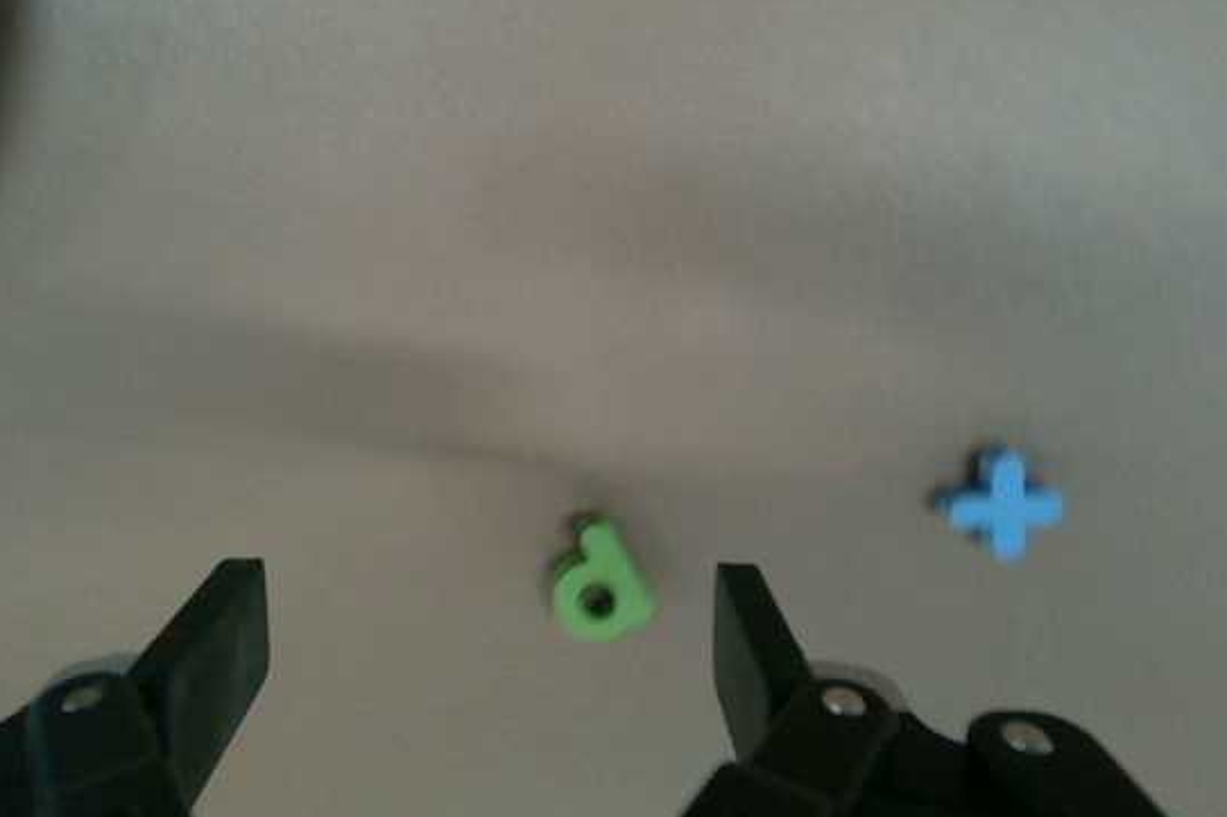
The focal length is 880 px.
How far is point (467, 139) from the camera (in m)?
0.215
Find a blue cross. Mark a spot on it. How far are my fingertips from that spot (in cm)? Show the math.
Where the fingertips would meet: pixel (488, 622), depth: about 16.4 cm
Blue cross: pixel (1004, 505), depth: about 23.1 cm
Ahead = object depth - fingertip depth = 23.1 - 16.4 = 6.7 cm
Right of the fingertips: about 13.3 cm
Down from the fingertips: about -0.5 cm
Total distance = sqrt(ahead^2 + right^2 + down^2) = sqrt(6.7^2 + 13.3^2 + (-0.5)^2) = 14.9 cm
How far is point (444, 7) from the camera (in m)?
0.209
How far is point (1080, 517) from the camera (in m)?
0.239
